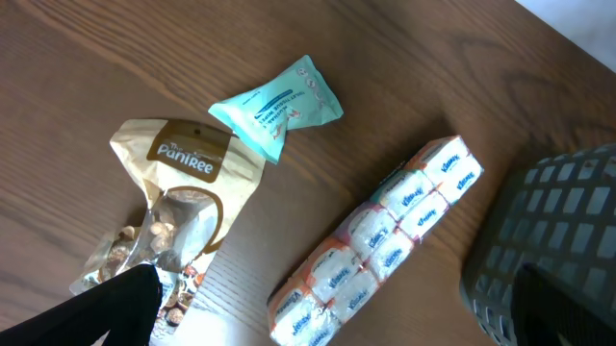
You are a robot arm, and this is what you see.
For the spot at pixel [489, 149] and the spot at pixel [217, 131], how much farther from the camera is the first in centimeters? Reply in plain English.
The depth offset of the spot at pixel [489, 149] relative to the spot at pixel [217, 131] is 5.8 centimeters.

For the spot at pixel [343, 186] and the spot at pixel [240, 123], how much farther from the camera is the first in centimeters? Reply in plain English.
The depth offset of the spot at pixel [343, 186] relative to the spot at pixel [240, 123] is 5.7 centimeters.

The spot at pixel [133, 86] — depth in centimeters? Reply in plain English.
Measured from the camera, the spot at pixel [133, 86] is 34.4 centimeters away.

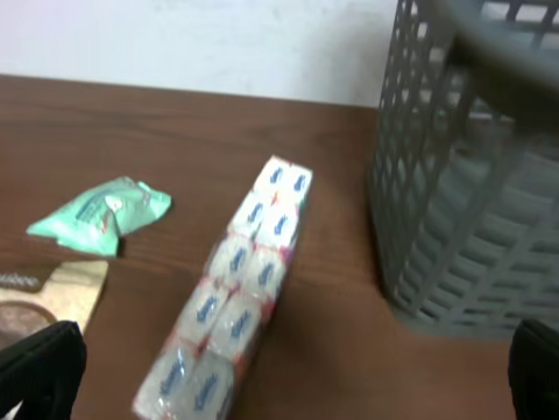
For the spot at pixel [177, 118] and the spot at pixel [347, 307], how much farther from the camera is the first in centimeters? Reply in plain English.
The depth offset of the spot at pixel [177, 118] relative to the spot at pixel [347, 307] is 19.3 centimeters.

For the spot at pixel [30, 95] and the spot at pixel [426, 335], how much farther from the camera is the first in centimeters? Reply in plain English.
The depth offset of the spot at pixel [30, 95] relative to the spot at pixel [426, 335] is 22.2 centimeters.

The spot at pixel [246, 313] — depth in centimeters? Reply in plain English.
Measured from the camera, the spot at pixel [246, 313] is 28.9 centimeters away.

